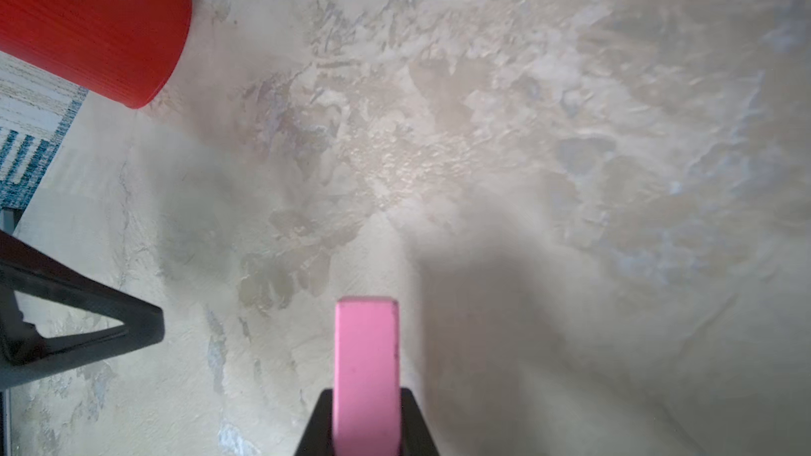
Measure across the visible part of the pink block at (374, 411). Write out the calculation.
Real size ≈ 1.5 cm
Edges: (333, 411), (400, 411)
Size in pixels = 400 − 333 = 67 px
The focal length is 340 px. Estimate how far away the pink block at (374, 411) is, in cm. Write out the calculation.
Depth = focal length × real size ÷ size in pixels = 340 × 1.5 ÷ 67 = 7.6 cm
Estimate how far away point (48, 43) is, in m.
0.21
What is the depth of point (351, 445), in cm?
7.5
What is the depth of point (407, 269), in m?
0.12
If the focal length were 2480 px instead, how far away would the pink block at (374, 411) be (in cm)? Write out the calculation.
Depth = focal length × real size ÷ size in pixels = 2480 × 1.5 ÷ 67 = 55.5 cm
